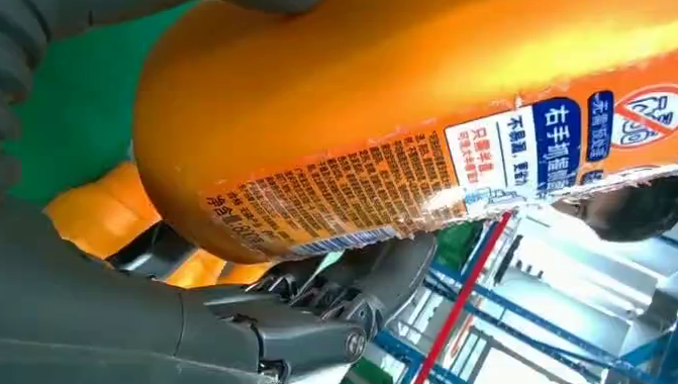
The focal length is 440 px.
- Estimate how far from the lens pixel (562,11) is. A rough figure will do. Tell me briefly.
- Pixel (562,11) has a depth from the camera of 85 mm.
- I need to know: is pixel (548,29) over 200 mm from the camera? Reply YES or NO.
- NO
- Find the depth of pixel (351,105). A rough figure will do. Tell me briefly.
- Pixel (351,105) is at a depth of 95 mm.
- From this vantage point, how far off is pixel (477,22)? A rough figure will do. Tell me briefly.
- Along the camera's viewing axis, pixel (477,22) is 87 mm out.
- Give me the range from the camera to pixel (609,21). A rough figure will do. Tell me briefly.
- The image puts pixel (609,21) at a depth of 84 mm.
